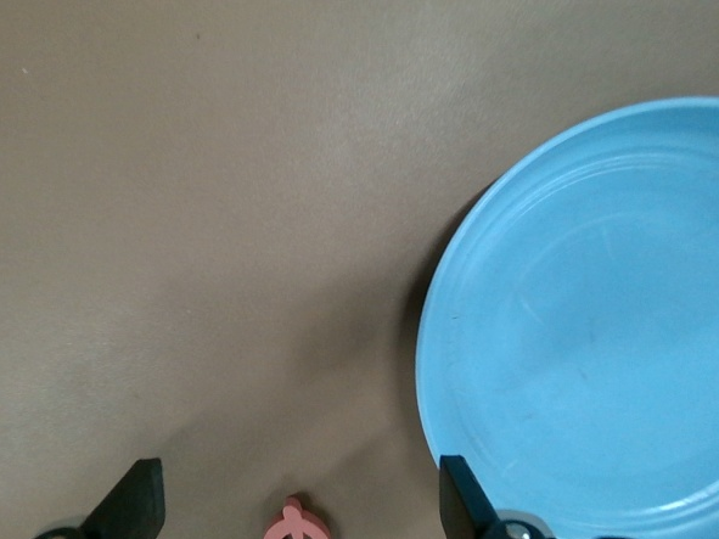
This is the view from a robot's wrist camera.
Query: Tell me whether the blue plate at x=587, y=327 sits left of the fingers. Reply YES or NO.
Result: NO
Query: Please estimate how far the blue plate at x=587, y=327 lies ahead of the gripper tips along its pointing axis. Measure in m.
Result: 0.044 meters
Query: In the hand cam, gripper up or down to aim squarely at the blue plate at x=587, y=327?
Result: Up
